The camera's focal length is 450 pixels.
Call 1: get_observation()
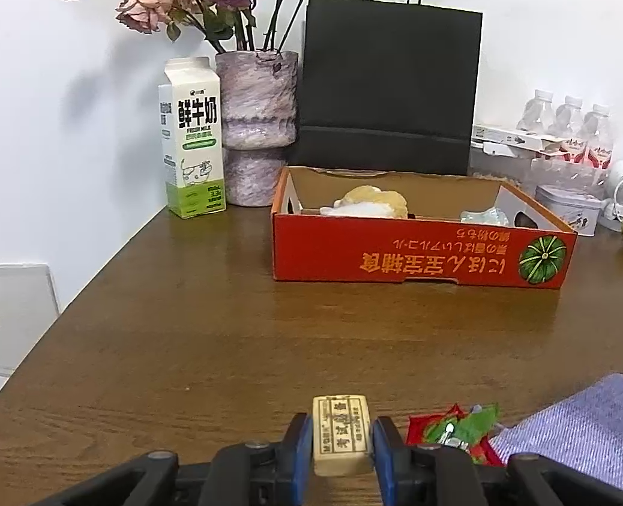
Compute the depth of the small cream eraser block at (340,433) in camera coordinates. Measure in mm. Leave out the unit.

143

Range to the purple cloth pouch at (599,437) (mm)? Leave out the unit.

201

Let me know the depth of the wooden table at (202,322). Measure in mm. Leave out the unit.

384

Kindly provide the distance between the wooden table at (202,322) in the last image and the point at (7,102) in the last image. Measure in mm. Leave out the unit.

753

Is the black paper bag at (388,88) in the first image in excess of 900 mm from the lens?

Nope.

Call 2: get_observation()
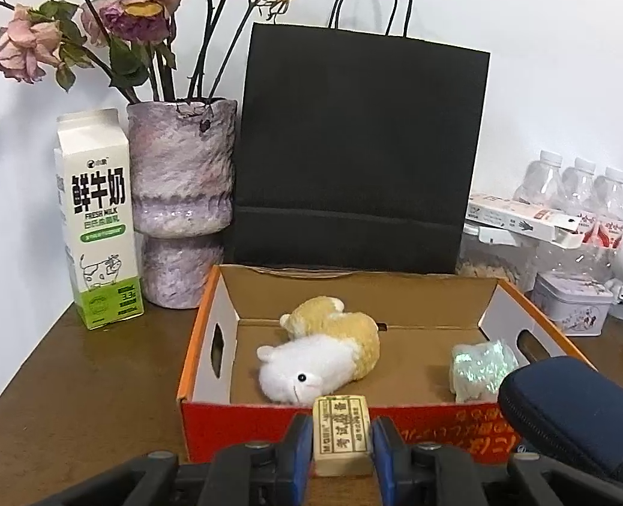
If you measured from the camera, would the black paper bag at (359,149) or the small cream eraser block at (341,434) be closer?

small cream eraser block

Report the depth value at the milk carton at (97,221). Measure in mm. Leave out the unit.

431

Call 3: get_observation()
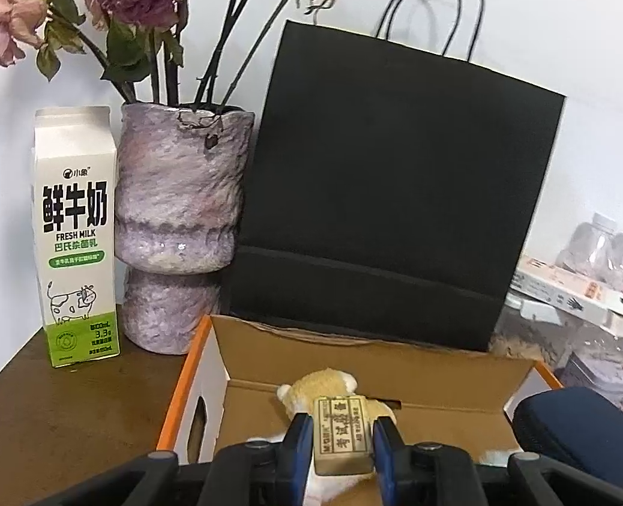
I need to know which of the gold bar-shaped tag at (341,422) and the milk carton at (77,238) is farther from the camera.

milk carton

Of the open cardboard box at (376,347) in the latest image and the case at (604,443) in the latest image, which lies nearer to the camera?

case

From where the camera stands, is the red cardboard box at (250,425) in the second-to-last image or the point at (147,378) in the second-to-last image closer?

red cardboard box at (250,425) in the second-to-last image

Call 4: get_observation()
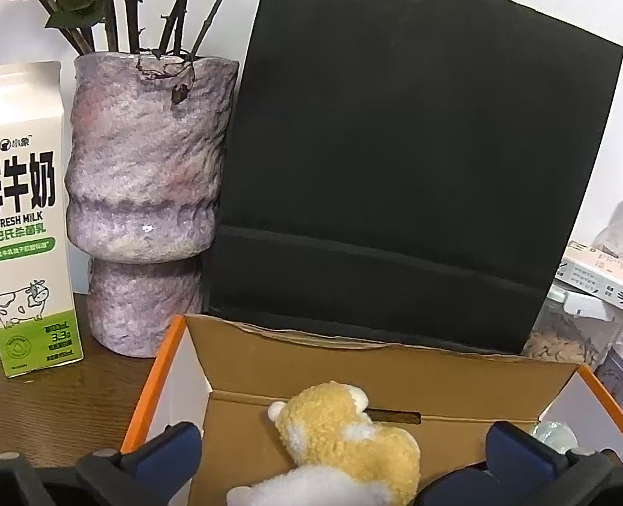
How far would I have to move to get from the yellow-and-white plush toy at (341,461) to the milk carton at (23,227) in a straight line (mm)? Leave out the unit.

259

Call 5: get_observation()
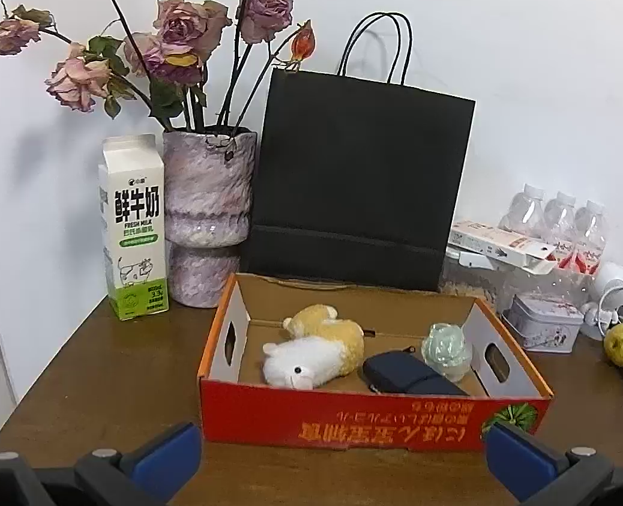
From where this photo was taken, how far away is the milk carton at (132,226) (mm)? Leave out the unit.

526

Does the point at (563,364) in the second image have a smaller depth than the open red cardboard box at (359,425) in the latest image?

Yep.

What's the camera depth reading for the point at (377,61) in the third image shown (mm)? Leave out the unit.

347

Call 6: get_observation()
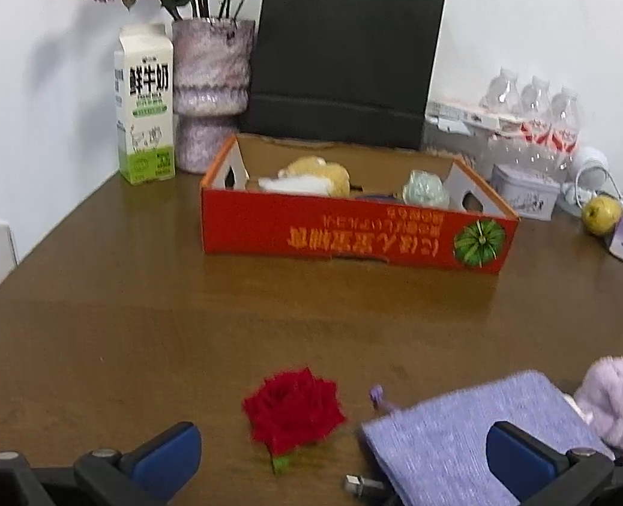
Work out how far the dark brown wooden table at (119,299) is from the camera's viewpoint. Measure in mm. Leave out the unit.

371

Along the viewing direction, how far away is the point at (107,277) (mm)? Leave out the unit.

403

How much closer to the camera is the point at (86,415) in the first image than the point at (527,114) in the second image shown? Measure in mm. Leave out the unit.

288

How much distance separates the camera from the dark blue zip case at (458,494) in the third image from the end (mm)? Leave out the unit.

235

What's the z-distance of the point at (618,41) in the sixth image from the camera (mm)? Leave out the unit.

630

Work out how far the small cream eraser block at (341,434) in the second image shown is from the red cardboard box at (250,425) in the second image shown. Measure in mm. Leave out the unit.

136

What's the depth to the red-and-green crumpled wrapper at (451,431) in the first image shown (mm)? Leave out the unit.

208

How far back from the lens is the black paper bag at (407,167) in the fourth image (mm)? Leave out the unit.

292

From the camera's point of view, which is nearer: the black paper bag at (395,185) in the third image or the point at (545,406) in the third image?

point at (545,406) in the third image

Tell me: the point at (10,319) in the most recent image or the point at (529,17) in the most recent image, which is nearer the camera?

point at (10,319) in the most recent image

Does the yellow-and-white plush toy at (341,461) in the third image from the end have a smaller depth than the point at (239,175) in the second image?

Yep.

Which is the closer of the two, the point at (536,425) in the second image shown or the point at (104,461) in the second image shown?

point at (536,425) in the second image shown

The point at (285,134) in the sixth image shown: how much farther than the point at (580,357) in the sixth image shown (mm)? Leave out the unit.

297

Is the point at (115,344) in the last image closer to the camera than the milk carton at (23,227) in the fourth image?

Nope.

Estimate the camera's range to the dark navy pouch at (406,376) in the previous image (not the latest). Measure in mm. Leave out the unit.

453

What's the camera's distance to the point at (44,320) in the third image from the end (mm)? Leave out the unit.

299

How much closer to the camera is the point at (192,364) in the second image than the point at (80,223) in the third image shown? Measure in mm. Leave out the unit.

54

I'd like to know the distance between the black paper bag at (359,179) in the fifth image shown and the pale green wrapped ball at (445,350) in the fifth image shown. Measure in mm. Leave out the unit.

232

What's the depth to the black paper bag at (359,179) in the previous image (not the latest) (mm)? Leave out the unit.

551

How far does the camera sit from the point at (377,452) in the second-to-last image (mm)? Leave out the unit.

380

